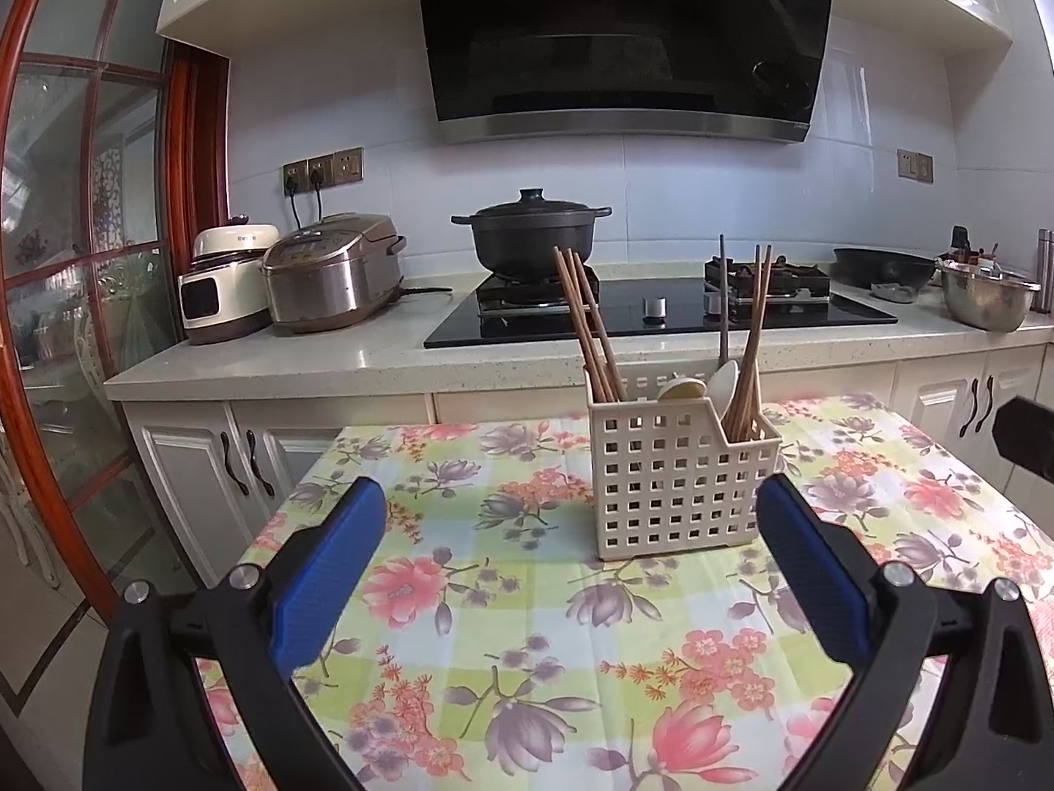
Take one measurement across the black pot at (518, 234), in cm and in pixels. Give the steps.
Physical size ≈ 26.4 cm
Edge pixels: (477, 257), (608, 207)
Size in the image = sqrt((608 - 477)^2 + (257 - 207)^2) = 140 px
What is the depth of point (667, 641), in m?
0.264
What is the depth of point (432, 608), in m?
0.302
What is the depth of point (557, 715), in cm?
21.3
